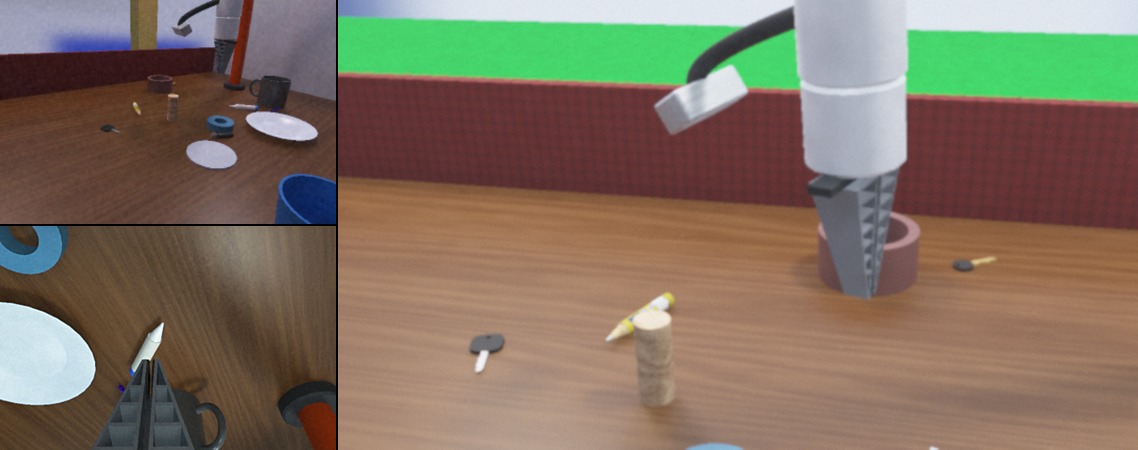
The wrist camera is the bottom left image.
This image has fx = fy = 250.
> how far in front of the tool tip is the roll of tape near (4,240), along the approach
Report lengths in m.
Roughly 0.097 meters.
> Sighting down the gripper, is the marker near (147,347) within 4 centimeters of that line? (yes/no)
No.
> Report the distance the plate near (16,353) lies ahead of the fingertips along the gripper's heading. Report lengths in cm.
Roughly 11.2 centimeters.
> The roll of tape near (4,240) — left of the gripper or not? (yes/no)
Yes.
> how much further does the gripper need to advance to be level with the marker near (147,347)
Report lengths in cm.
Roughly 10.5 centimeters.
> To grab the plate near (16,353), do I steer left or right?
Left.
